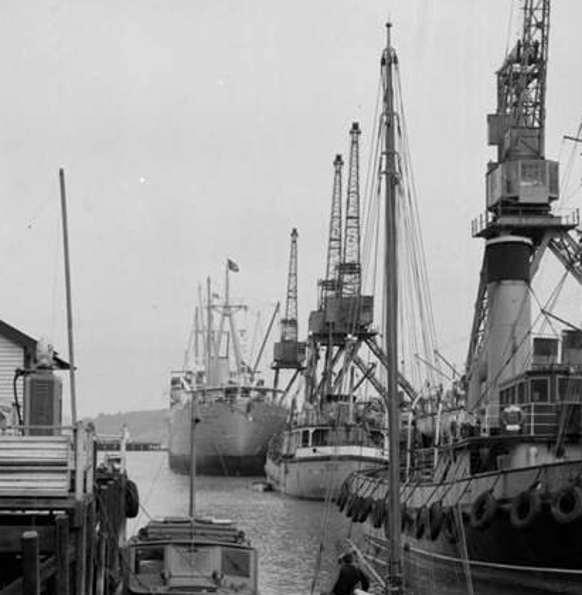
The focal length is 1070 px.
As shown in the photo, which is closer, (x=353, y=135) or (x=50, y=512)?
(x=50, y=512)

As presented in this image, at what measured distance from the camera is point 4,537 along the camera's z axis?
41.2ft

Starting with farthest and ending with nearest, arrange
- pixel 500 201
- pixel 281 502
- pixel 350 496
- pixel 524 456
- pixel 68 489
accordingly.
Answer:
pixel 281 502, pixel 350 496, pixel 500 201, pixel 524 456, pixel 68 489

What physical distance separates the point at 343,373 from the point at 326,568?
125ft

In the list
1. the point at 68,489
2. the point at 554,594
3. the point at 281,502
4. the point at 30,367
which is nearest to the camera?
the point at 68,489

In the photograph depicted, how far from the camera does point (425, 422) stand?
48.7 metres

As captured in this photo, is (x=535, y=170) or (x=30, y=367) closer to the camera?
(x=30, y=367)

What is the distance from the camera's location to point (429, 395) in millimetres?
49064

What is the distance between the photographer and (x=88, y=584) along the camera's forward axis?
14.2 m

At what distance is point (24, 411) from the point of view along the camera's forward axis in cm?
1849

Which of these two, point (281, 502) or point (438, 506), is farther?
point (281, 502)

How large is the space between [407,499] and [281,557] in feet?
16.2

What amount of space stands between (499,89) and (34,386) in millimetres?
31500

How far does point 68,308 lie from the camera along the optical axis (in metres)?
23.3

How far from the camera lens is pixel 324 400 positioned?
7361 cm

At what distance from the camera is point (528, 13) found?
4541 centimetres

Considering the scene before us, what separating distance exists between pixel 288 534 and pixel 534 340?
14371mm

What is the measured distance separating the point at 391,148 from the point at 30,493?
26.0ft

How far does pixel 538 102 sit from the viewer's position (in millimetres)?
43922

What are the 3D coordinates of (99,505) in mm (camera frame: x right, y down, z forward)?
(-3199, 3464, 17530)

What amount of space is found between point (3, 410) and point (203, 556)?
4.78 metres

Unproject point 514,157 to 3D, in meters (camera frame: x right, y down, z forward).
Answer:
(8.48, -5.25, 41.92)

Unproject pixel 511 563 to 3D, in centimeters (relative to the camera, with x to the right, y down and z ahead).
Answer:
(567, 681, 2726)
